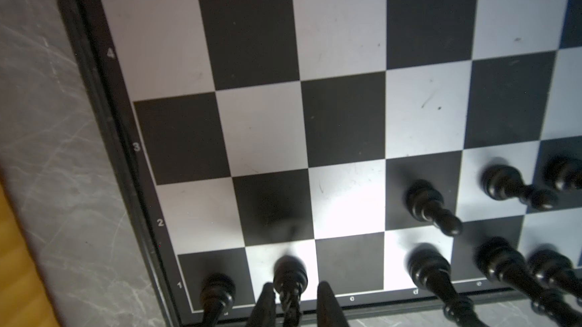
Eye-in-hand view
Input: Quick one: in the image, is the chessboard @ column 283, row 94 right of the black pawn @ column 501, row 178 or left of it?
Output: left
Input: Image-space vertical direction needed to move the chessboard @ column 283, row 94 onto the black pawn: up or down?
Output: down
